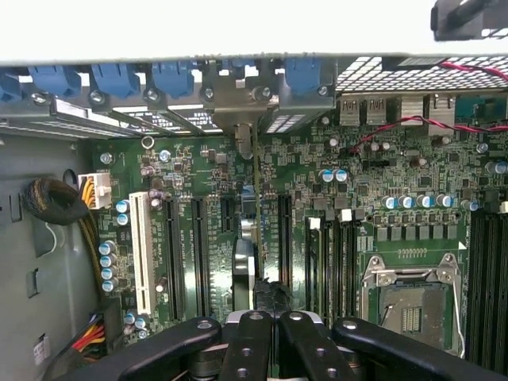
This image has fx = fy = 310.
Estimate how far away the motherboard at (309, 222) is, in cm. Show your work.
Actual size ≈ 27.5 cm
Edges: (97, 215), (470, 229)
Size in pixels = √((470 - 97)² + (229 - 215)²) = 373 px
Distance = focal length × actual size / size in pixels = 310 × 27.5 / 373 = 22.9 cm
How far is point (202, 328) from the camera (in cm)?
9.7
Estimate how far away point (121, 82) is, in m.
0.100
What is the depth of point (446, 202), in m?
0.222
